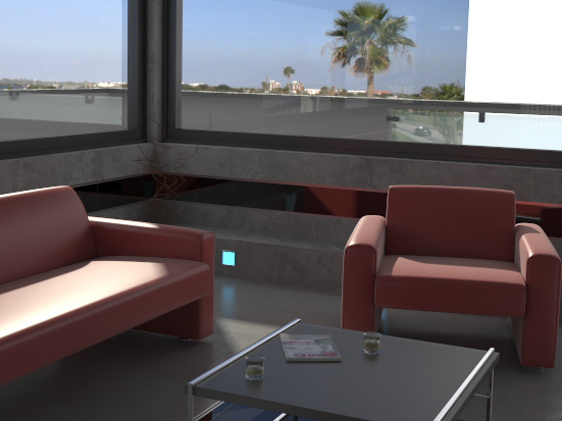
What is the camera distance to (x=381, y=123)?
6.93m

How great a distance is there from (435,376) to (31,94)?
393 centimetres

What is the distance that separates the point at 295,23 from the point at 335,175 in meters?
1.26

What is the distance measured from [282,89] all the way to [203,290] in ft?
8.60

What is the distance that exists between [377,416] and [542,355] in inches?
80.6

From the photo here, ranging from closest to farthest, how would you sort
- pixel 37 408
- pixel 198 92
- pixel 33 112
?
1. pixel 37 408
2. pixel 33 112
3. pixel 198 92

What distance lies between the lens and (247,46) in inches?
288

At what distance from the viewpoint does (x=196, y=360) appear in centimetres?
505

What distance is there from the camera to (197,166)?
7.46 meters

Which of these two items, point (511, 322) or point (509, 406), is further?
point (511, 322)

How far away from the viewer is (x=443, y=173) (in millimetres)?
6592

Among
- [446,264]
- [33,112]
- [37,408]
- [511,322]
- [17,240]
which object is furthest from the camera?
[33,112]

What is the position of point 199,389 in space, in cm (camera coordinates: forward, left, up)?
(344, 31, -68)

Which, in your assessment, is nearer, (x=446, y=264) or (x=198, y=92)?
(x=446, y=264)

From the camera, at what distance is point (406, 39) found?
676cm

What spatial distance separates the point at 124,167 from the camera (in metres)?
7.24

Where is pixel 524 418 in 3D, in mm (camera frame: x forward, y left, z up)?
(4327, -1156, -986)

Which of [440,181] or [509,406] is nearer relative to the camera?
[509,406]

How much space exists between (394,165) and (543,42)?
1.37 meters

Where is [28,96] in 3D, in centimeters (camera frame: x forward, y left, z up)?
(634, 178, 80)

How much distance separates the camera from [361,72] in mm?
6947

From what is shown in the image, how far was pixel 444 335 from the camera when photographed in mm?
5628

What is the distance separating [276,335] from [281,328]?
0.08 metres
